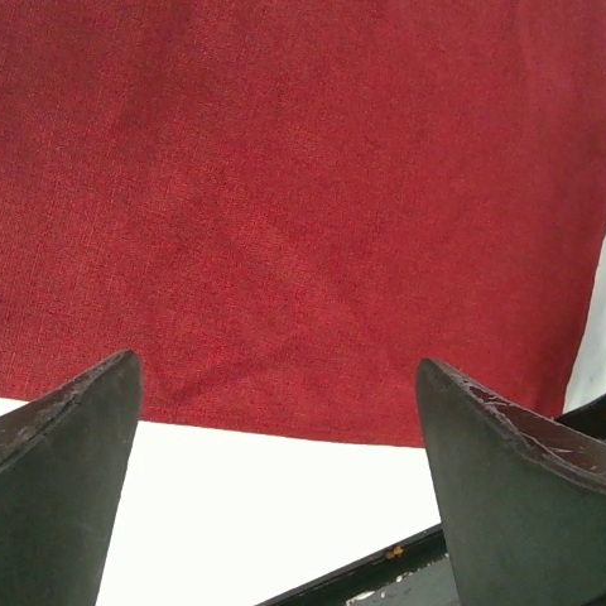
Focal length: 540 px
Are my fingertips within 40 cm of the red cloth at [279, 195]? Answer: yep
